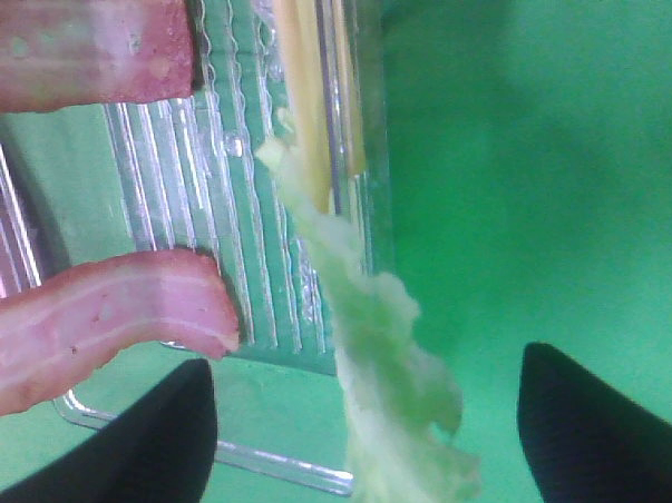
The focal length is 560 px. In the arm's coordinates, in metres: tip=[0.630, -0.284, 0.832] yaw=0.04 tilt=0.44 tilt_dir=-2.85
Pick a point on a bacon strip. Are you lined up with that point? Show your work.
Bacon strip: pixel (62, 327)
Going straight down, the gripper lands at: (451, 241)
Gap right in the picture ≈ -0.133 m
Gap up in the picture ≈ -0.044 m
Picture right, in the arm's axes = (cos(yaw), sin(yaw)) = (cos(0.04), sin(0.04)) = (0.999, 0.040)
Picture up, in the arm's axes = (-sin(yaw), cos(yaw)) = (-0.040, 0.999)
Move = gap right × picture right + gap up × picture up = -0.133 × (0.999, 0.040) + (-0.044) × (-0.040, 0.999) = (-0.131, -0.049) m
Goal = tip + move = (0.630, -0.284) + (-0.131, -0.049) = (0.499, -0.333) m
Length of the move = √((-0.131)² + (-0.049)²) = 0.140 m
Lined up (within 0.02 m)? 0.140 ≥ 0.02, so no
